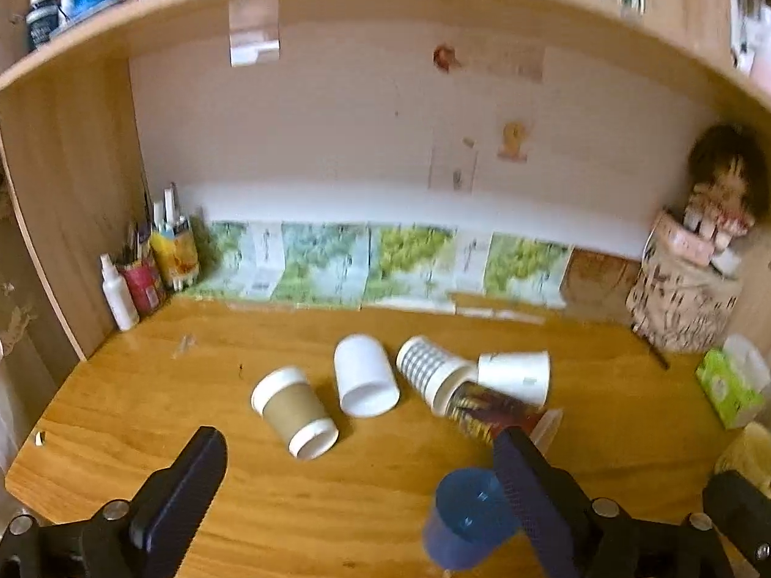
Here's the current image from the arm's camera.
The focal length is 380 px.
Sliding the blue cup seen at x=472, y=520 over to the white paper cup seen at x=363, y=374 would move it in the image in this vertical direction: up.
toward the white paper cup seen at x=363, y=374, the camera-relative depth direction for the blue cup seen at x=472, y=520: farther
